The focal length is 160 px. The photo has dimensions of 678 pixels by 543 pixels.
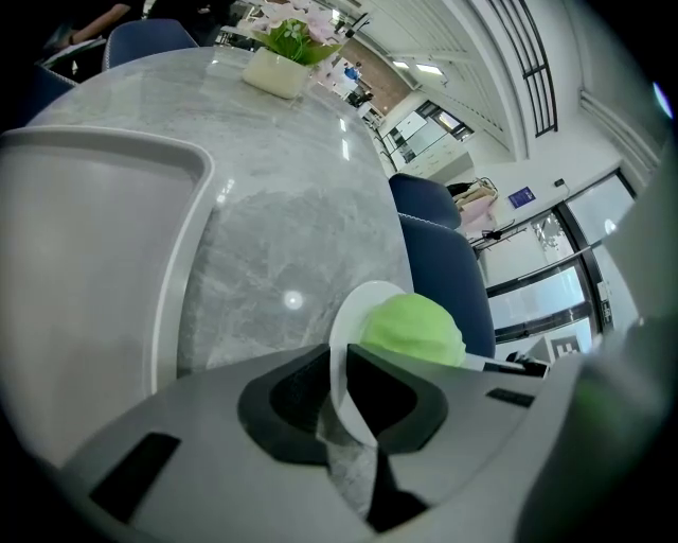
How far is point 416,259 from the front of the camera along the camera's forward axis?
0.303 meters

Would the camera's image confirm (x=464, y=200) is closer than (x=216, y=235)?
No

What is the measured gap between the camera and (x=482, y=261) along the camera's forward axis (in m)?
2.381

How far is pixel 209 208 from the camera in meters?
0.083

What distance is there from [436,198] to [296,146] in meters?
0.565

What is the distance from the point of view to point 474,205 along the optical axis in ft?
6.734

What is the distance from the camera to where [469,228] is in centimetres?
226.9

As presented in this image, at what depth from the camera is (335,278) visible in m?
0.148

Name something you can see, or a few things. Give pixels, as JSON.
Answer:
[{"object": "plate", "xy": [355, 319]}, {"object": "cabbage", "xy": [415, 328]}]

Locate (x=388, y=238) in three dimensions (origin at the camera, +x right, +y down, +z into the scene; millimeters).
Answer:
(78, -49, 242)

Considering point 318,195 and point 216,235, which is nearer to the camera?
point 216,235

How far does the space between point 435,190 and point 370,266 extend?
1.968ft

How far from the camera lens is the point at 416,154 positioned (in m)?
3.314

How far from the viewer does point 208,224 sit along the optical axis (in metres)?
0.093

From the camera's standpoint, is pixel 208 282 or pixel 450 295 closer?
pixel 208 282

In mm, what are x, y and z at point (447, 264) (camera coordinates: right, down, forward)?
(213, -9, 277)

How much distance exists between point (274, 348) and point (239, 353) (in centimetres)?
2.3
